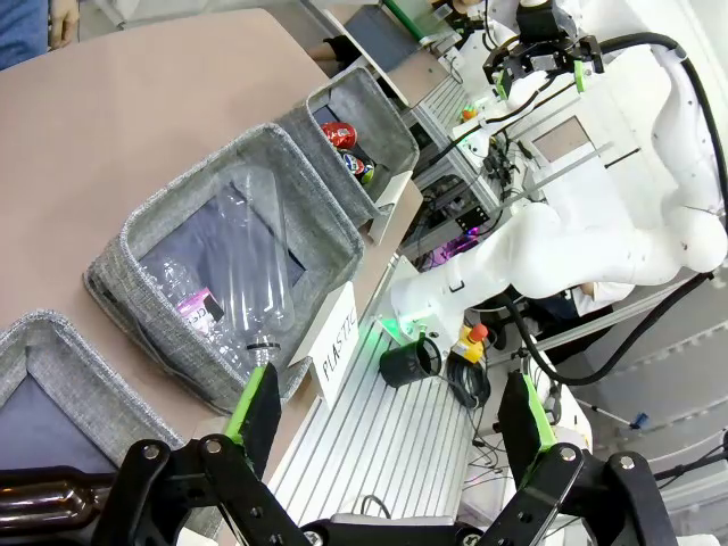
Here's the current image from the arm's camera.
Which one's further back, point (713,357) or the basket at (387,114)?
Point (713,357).
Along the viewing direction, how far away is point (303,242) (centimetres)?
57.0 centimetres.
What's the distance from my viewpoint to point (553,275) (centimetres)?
70.1 centimetres.
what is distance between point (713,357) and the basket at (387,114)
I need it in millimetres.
2574 millimetres.
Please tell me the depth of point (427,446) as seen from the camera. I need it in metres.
0.828 metres.
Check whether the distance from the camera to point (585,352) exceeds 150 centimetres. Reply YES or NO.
YES.
